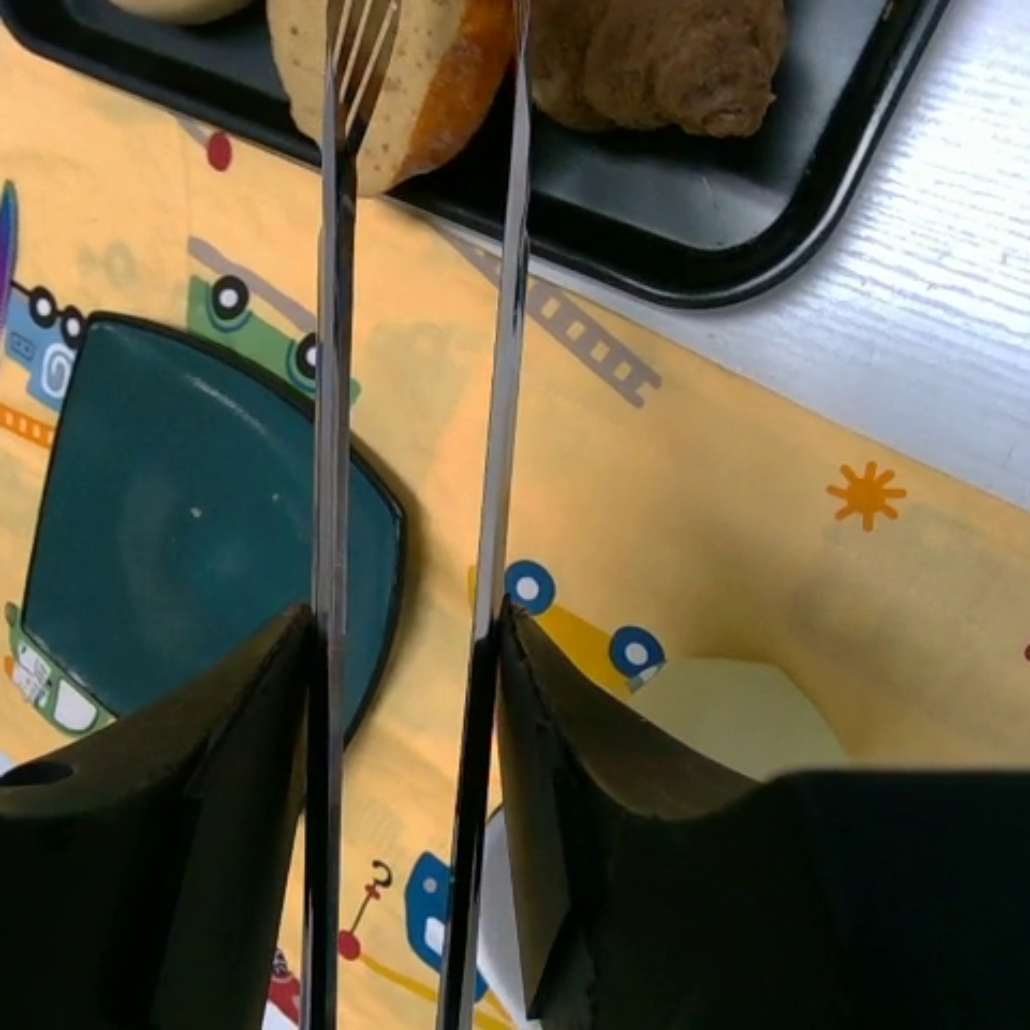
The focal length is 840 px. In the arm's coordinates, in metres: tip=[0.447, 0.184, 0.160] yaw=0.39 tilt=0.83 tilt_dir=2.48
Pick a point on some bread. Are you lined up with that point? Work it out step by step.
Bread: pixel (453, 48)
Where the gripper would land if lowered straight down: (636, 506)
Gap right in the picture ≈ -0.031 m
Gap up in the picture ≈ 0.122 m
Picture right, in the arm's axes = (cos(yaw), sin(yaw)) = (cos(0.39), sin(0.39)) = (0.925, 0.380)
Picture up, in the arm's axes = (-sin(yaw), cos(yaw)) = (-0.380, 0.925)
Move = gap right × picture right + gap up × picture up = -0.031 × (0.925, 0.380) + 0.122 × (-0.380, 0.925) = (-0.075, 0.101) m
Goal = tip + move = (0.447, 0.184) + (-0.075, 0.101) = (0.372, 0.285) m
Length of the move = √((-0.075)² + 0.101²) = 0.126 m
Lined up (within 0.02 m)? 0.126 ≥ 0.02, so no
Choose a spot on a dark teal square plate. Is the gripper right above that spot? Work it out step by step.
Dark teal square plate: pixel (172, 546)
Where the gripper would land if lowered straight down: (636, 506)
Gap right in the picture ≈ -0.197 m
Gap up in the picture ≈ -0.032 m
Picture right, in the arm's axes = (cos(yaw), sin(yaw)) = (cos(0.39), sin(0.39)) = (0.925, 0.380)
Picture up, in the arm's axes = (-sin(yaw), cos(yaw)) = (-0.380, 0.925)
Move = gap right × picture right + gap up × picture up = -0.197 × (0.925, 0.380) + (-0.032) × (-0.380, 0.925) = (-0.170, -0.104) m
Goal = tip + move = (0.447, 0.184) + (-0.170, -0.104) = (0.277, 0.080) m
Length of the move = √((-0.170)² + (-0.104)²) = 0.199 m
Lined up (within 0.02 m)? 0.199 ≥ 0.02, so no
